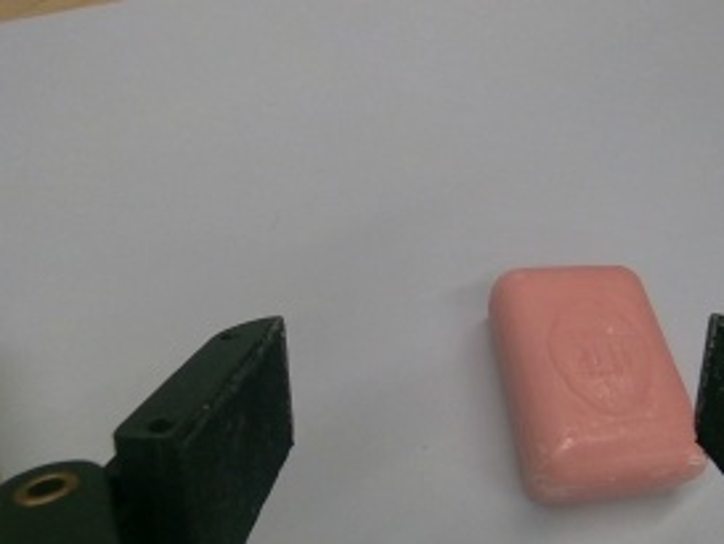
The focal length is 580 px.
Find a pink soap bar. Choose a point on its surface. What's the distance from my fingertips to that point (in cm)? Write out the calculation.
Where the fingertips would meet: pixel (484, 356), depth ≈ 11.4 cm
Pink soap bar: pixel (600, 407), depth ≈ 17.2 cm
Ahead = object depth − fingertip depth = 17.2 − 11.4 = 5.8 cm
Right of the fingertips ≈ 4.0 cm
Down from the fingertips ≈ 1.9 cm
Total distance = √(ahead² + right² + down²) = √(5.8² + 4.0² + 1.9²) = 7.3 cm
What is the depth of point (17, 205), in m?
0.230
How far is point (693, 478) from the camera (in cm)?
17.2
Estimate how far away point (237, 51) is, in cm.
30.3
